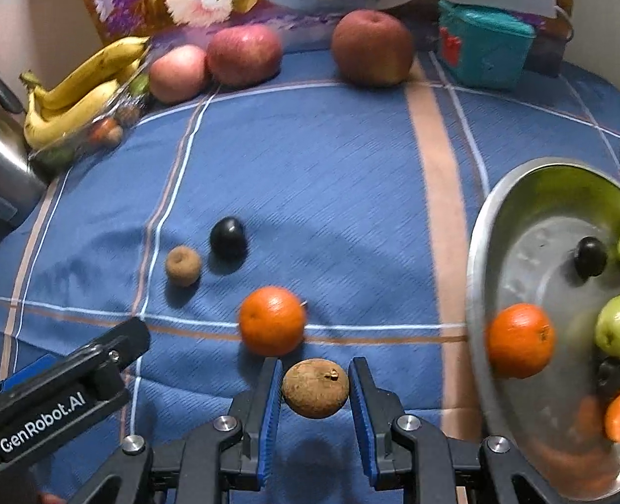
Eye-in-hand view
Prompt: The metal tray seen at [479, 266] and the table seen at [338, 187]: which of them is farther from the lens?
Response: the table

Prompt: The spot at [494, 293] and the spot at [67, 197]: which of them is farther from the lens?
Response: the spot at [67, 197]

Prompt: The spot at [500, 372] and the spot at [499, 235]: which of them is farther from the lens?
Response: the spot at [499, 235]

Prompt: The spot at [352, 371] and the spot at [378, 228]: which of them is farther from the lens?
Response: the spot at [378, 228]

Prompt: What distance is the spot at [335, 247] from the camera at?
Response: About 18.3 cm from the camera.

Prompt: what's the real distance the metal tray seen at [479, 266] to the table seen at [338, 187]
Response: About 10.5 cm, straight-line.

Prompt: how far between the spot at [499, 235] and the spot at [67, 197]
Response: approx 41.8 cm

Prompt: Measure the spot at [335, 247] to the spot at [378, 228], straight line.
Response: Close to 2.9 cm.

